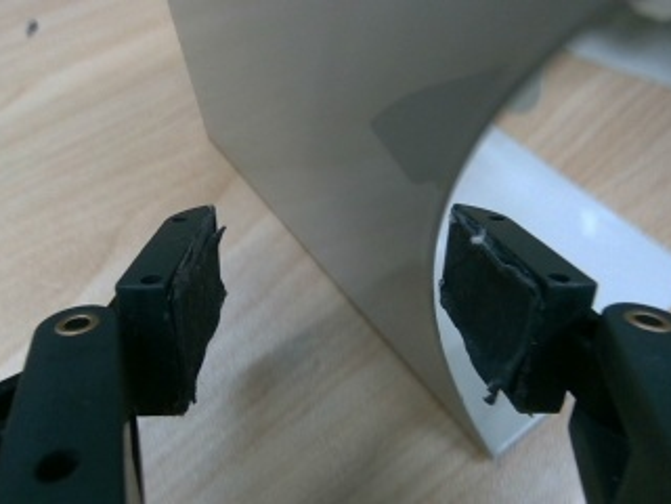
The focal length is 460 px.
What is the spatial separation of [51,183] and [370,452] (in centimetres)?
13.7

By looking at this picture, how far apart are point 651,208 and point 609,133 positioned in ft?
0.113

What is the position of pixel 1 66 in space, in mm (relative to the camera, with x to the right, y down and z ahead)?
(-149, -83, 191)

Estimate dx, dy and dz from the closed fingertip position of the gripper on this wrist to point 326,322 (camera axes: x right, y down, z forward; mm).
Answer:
(-4, 17, 12)

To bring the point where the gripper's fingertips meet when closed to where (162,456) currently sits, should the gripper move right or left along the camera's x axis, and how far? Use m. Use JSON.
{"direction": "left", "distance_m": 0.042}

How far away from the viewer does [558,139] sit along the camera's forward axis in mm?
164

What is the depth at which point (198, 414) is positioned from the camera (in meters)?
0.110

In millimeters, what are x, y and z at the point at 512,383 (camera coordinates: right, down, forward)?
(31, 23, 81)

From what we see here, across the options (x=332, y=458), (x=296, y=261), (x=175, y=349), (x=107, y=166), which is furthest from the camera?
(x=107, y=166)

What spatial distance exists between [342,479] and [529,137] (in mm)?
129

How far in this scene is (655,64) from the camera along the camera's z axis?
19.0cm

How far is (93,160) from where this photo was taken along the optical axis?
15.8 cm

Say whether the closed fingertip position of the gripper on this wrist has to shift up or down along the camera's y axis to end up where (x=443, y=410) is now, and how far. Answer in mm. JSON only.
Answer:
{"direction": "down", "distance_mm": 36}

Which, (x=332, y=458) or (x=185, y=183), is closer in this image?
(x=332, y=458)

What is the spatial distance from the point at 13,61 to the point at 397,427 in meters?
0.220

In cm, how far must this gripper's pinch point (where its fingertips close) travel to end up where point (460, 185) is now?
6.0

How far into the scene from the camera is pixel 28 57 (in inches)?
7.68

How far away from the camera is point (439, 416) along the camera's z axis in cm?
11.1

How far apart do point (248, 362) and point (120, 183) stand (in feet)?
0.267

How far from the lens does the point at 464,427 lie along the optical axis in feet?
0.357

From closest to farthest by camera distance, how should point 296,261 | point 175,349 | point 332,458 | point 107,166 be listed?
point 175,349 → point 332,458 → point 296,261 → point 107,166

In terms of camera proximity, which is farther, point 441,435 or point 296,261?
point 296,261

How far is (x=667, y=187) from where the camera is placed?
152mm

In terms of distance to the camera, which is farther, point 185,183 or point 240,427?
point 185,183

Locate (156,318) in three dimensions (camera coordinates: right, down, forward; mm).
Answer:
(-29, 11, 71)

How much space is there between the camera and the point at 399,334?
0.361 feet

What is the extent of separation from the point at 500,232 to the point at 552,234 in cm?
6.1
